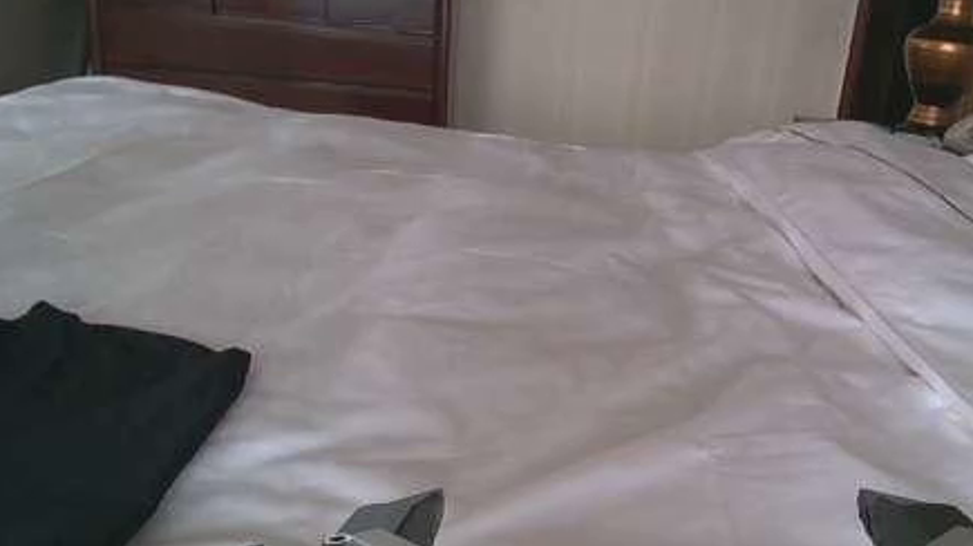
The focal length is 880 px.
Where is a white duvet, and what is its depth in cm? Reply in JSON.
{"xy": [649, 361], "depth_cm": 69.2}
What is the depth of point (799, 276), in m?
0.941
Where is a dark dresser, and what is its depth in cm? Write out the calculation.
Location: (312, 30)
Edges: (89, 5), (447, 43)
Apparent size = sqrt((447 - 89)**2 + (43 - 5)**2) = 360 px
Actual size ~ 114.0 cm
Depth = focal length * actual size / apparent size = 880 * 114.0 / 360 = 278.7 cm
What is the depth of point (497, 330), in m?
0.707
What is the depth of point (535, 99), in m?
3.518
